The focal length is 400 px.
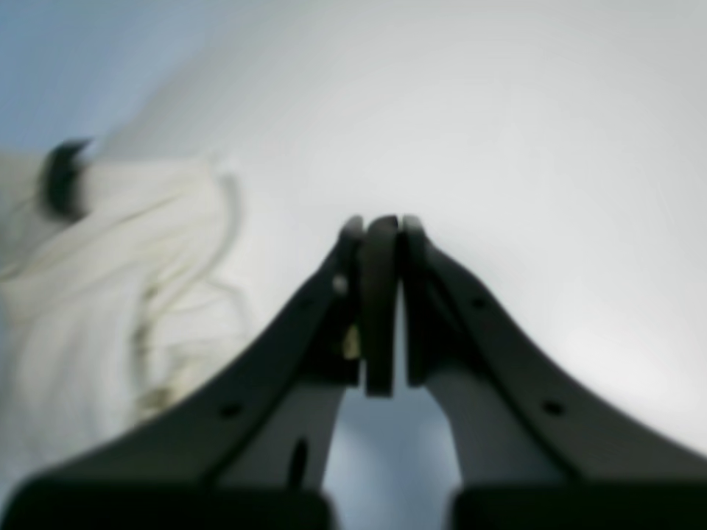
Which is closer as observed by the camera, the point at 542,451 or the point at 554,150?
the point at 542,451

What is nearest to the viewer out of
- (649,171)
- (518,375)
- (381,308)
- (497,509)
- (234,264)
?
(497,509)

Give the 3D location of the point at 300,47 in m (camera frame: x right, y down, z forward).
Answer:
(-0.037, -0.158, 0.298)

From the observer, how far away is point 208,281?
0.933 feet

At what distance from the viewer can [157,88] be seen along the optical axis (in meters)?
0.36

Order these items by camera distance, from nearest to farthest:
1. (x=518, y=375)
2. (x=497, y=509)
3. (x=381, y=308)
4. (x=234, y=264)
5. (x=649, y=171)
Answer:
1. (x=497, y=509)
2. (x=518, y=375)
3. (x=381, y=308)
4. (x=649, y=171)
5. (x=234, y=264)

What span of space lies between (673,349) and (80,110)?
1.617ft

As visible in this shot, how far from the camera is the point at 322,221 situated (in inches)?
10.26

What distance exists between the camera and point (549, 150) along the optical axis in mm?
208

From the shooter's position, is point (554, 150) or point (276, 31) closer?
point (554, 150)

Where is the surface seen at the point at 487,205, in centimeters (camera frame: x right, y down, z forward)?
(7.4, -3.3, 21.7)

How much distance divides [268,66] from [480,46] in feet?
0.52

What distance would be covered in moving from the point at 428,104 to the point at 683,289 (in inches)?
6.66

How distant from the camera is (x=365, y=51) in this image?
272 mm

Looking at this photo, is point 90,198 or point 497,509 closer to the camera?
point 497,509

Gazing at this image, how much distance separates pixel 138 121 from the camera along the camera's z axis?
35.9 centimetres

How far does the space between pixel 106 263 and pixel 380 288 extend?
0.29 meters

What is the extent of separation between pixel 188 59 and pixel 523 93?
27.5cm

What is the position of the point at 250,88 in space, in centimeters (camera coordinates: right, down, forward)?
(-7.6, -13.2, 31.1)

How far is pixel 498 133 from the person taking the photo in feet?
0.73

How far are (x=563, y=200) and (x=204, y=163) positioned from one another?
0.813 ft

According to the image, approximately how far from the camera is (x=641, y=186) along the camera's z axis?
18.5 centimetres

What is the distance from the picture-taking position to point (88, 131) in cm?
38.6
